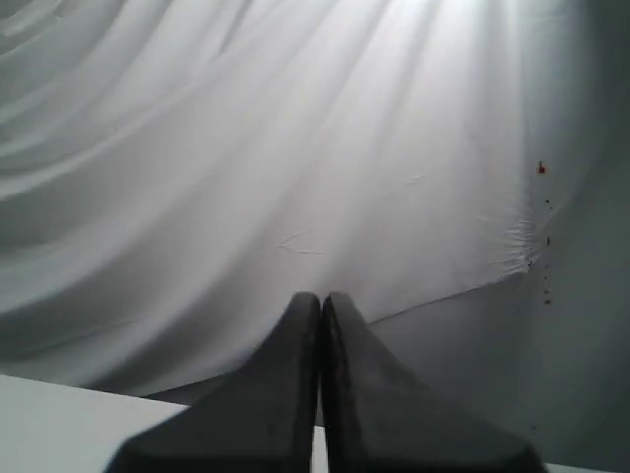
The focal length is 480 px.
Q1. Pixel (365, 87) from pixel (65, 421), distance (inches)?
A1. 29.7

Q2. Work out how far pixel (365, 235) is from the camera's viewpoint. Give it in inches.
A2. 37.0

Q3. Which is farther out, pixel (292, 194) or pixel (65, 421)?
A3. pixel (292, 194)

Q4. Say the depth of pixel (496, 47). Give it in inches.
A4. 31.8

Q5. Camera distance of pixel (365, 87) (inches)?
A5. 35.1

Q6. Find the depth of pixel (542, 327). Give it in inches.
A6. 34.4

